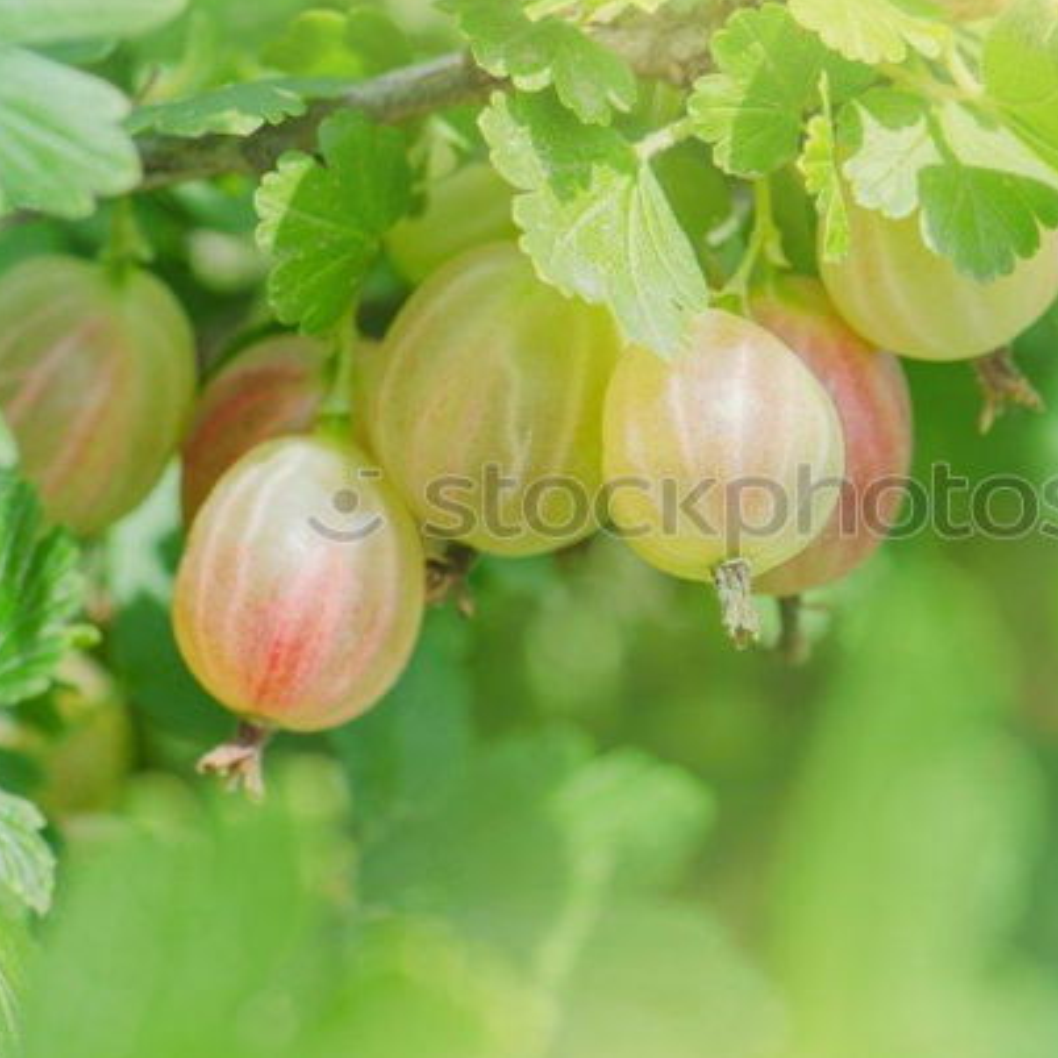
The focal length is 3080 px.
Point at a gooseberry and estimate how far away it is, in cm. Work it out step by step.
Location: (722, 456)
Edges: (706, 311), (738, 640)
Size in the image = √((738 - 706)² + (640 - 311)²) = 331 px
True size ≈ 2.5 cm
Distance = focal length · true size / size in the image = 3080 · 2.5 / 331 = 23.3 cm
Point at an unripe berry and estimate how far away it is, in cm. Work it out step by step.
Location: (861, 432)
Edges: (817, 282), (854, 567)
Size in the image = √((854 - 817)² + (567 - 282)²) = 287 px
True size ≈ 2.3 cm
Distance = focal length · true size / size in the image = 3080 · 2.3 / 287 = 24.7 cm
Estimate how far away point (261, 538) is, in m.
0.240
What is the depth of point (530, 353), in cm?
24.1
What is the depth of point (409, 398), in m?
0.242
